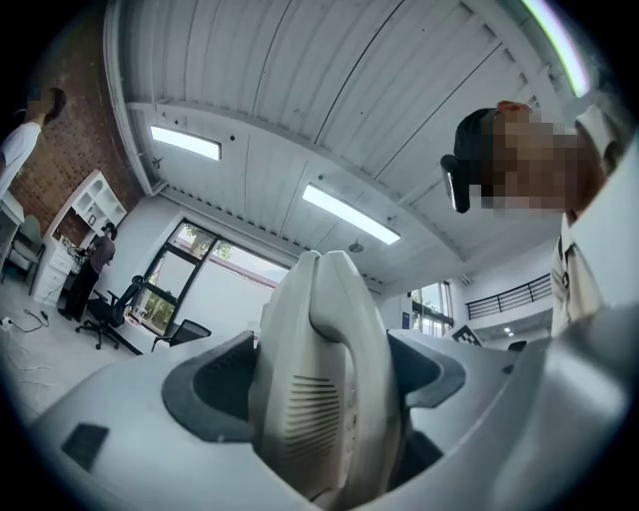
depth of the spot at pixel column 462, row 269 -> 210.3 centimetres, roughly.
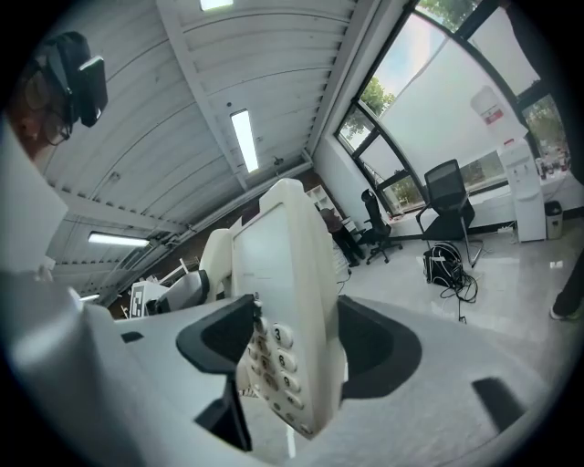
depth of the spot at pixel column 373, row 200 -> 198.7 centimetres, roughly.
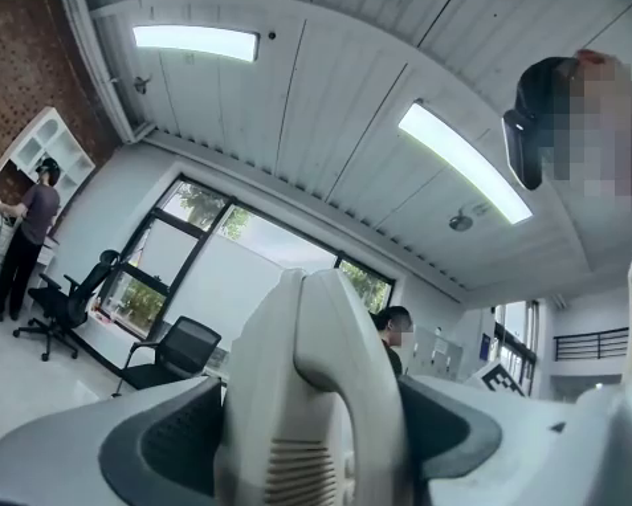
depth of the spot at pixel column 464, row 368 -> 231.6 centimetres, roughly.
